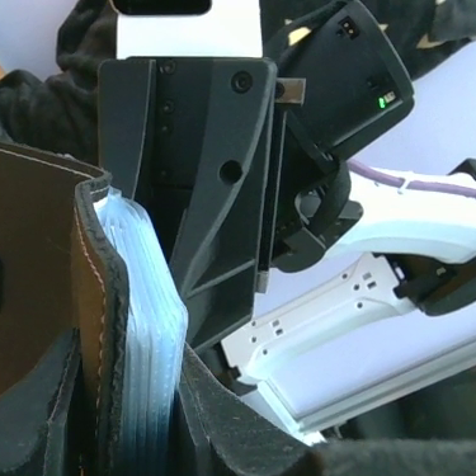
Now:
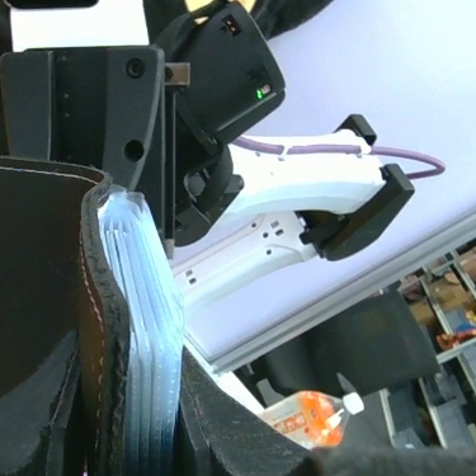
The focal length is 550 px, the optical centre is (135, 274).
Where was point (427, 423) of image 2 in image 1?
out of view
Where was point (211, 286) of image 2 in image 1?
[297, 338]
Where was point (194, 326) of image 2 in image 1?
[281, 381]
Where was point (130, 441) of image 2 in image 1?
moved
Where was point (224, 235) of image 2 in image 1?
[315, 283]
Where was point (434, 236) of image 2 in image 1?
out of view
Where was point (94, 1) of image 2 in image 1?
moved
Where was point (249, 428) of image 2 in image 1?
on the gripper
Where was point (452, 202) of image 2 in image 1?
out of view
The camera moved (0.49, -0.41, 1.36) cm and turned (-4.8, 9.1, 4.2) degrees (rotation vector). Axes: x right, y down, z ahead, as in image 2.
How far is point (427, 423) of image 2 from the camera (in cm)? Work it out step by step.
Match in image 1: out of view, so can't triangulate
Depth by eye ≈ 464.9 cm
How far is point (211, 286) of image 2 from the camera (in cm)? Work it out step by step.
Match in image 1: (297, 338)
Lens distortion: small
Corrected for the turn = (297, 338) rotated by (4.8, -9.1, -4.2) degrees = (207, 282)
Shift in x = 207 - 211 = -4 px, too small to triangulate
Depth by eye ≈ 58.7 cm
